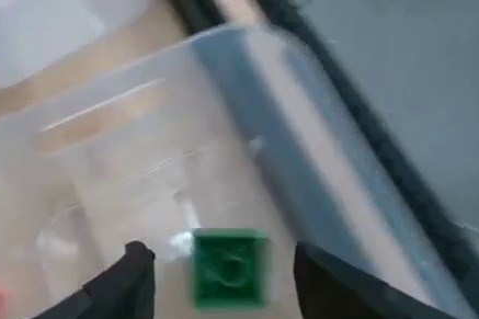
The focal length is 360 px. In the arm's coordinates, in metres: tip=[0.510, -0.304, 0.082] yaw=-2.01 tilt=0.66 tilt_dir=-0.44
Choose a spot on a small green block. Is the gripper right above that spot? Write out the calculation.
Small green block: at (228, 266)
Going straight down, the gripper lands at: (211, 274)
Error right in the picture: about 0.007 m
Error up in the picture: about 0.003 m
Picture right, in the arm's axes = (cos(yaw), sin(yaw)) = (cos(-2.01), sin(-2.01)) = (-0.425, -0.905)
Picture up, in the arm's axes = (-sin(yaw), cos(yaw)) = (0.905, -0.425)
Move = error right * picture right + error up * picture up = 0.007 * (-0.425, -0.905) + 0.003 * (0.905, -0.425) = (0.000, -0.008) m
Target = tip + move = (0.510, -0.304) + (0.000, -0.008) = (0.510, -0.312) m
Length of the move = sqrt(0.000^2 + (-0.008)^2) = 0.008 m
Lined up (within 0.02 m)? 0.008 < 0.02, so yes
